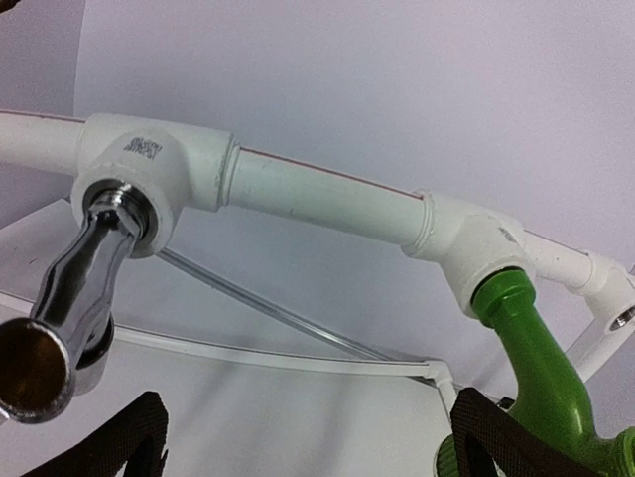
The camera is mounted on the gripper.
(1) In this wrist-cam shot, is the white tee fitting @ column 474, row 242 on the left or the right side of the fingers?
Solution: right
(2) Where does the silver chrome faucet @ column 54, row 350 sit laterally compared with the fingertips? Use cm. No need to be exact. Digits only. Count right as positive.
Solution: -6
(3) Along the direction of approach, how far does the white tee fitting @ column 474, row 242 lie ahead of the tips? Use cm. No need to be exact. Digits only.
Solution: 6
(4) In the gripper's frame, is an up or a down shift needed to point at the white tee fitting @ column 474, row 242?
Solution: up
